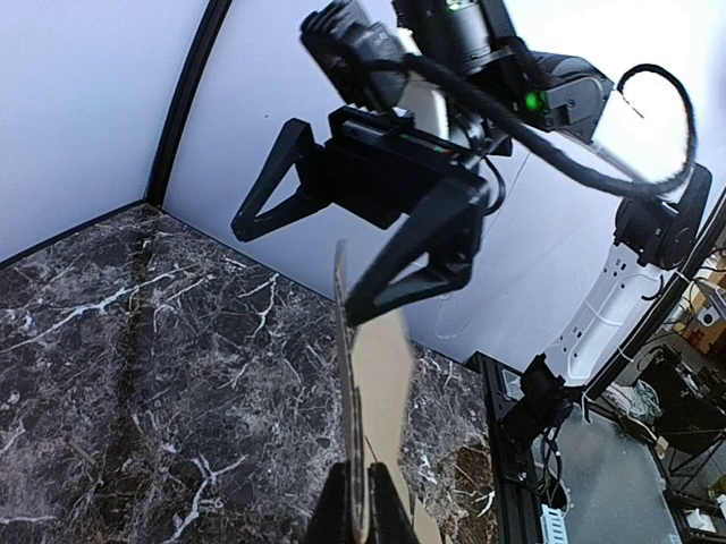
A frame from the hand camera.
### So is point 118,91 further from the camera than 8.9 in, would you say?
Yes

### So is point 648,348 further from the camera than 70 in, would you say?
Yes

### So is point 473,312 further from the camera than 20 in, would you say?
Yes

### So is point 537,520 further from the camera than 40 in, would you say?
No

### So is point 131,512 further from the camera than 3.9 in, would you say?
Yes

